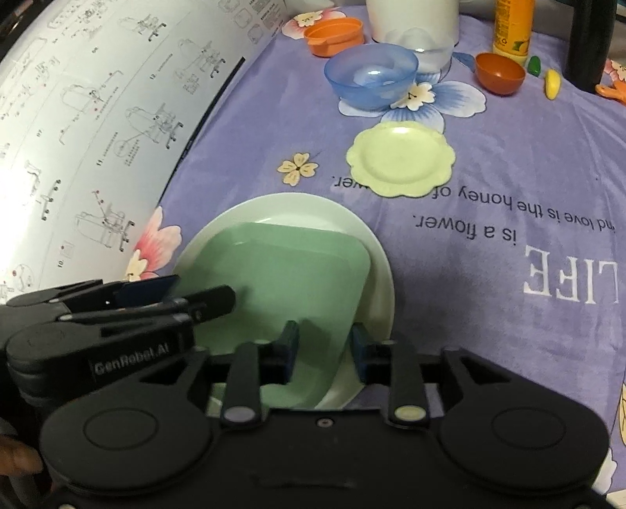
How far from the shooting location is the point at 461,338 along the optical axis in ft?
0.58

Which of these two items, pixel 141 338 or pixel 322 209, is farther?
pixel 322 209

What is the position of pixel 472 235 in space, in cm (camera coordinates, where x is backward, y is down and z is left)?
(-20.4, -1.8, -11.5)

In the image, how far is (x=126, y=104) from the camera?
0.27m

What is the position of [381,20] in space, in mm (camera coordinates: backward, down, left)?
(-310, -344, -84)

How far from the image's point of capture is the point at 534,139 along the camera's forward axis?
226 mm

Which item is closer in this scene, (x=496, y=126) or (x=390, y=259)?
(x=390, y=259)

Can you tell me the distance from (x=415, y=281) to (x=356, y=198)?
3.44 inches

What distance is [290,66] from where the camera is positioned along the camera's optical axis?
1.196 feet

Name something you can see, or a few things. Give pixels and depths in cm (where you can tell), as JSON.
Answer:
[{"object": "yellow scalloped plate", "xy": [401, 157], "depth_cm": 24.4}, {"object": "white round plate", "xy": [313, 208], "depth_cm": 22.9}, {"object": "orange dish", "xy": [335, 35]}, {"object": "small orange bowl", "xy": [499, 73], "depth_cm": 25.4}, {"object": "blue bowl", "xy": [372, 74], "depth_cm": 31.8}, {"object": "green square plate", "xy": [290, 273], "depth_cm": 18.6}]

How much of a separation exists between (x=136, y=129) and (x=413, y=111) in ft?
1.12

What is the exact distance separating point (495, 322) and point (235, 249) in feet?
0.64

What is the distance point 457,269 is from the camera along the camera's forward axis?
19.6 centimetres

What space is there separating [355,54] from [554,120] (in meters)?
0.26

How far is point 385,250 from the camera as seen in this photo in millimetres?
215

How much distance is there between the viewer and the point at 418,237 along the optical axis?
213 millimetres

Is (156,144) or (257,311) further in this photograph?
(156,144)

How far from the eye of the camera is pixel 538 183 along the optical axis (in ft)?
0.68
